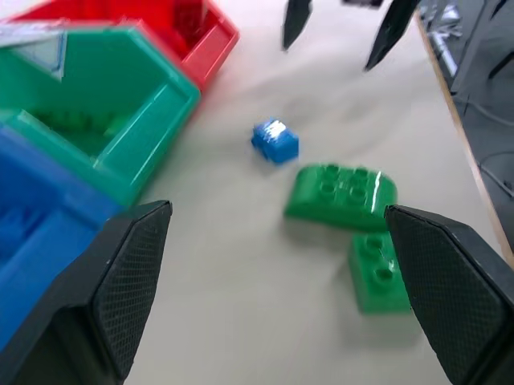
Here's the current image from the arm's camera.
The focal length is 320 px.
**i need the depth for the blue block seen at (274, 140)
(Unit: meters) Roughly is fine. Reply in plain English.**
Along the camera's viewing axis, the blue block seen at (274, 140) is 0.23 meters out.

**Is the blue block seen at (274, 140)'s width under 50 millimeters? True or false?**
true

